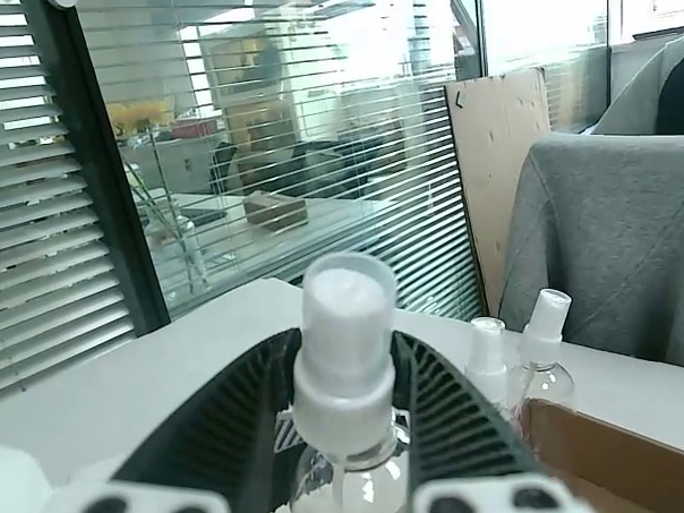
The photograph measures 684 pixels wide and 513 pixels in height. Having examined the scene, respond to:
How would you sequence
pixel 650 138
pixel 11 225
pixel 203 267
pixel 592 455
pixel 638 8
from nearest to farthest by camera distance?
pixel 592 455, pixel 650 138, pixel 11 225, pixel 203 267, pixel 638 8

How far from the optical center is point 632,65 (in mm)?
1975

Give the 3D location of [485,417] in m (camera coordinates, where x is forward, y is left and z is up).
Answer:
(0.096, -0.027, -0.031)

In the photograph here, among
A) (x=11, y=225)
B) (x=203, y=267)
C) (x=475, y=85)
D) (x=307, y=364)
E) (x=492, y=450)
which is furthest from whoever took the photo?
(x=475, y=85)

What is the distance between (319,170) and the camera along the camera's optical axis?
38.99 inches

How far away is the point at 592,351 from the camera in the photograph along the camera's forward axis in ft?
1.667

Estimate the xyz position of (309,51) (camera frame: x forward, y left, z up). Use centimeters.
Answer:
(93.4, 5.8, 37.1)

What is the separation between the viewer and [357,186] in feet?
3.474

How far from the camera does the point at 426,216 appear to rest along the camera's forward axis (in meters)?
1.220

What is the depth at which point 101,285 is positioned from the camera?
2.354 feet

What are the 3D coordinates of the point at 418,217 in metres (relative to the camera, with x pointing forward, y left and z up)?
(1.201, -0.181, 0.091)

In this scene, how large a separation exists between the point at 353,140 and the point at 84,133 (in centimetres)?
51.2

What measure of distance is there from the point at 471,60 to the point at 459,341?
3.078 ft

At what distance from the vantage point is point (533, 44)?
1453 millimetres

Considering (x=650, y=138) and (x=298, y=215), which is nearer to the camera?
(x=650, y=138)

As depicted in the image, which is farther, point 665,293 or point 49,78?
point 49,78

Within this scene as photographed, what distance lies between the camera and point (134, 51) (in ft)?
2.379

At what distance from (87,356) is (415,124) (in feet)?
2.661

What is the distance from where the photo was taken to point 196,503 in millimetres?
73

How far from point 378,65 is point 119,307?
0.688 meters

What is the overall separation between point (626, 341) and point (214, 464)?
0.558 meters

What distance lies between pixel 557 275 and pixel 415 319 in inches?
6.88

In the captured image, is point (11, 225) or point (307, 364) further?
point (11, 225)
